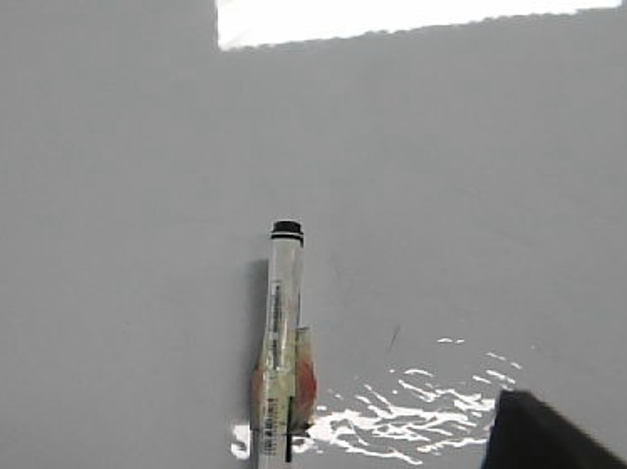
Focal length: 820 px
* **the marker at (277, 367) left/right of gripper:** right
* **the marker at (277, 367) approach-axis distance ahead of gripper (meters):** 0.22
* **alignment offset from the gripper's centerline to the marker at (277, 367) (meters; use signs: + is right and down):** (0.03, 0.12)
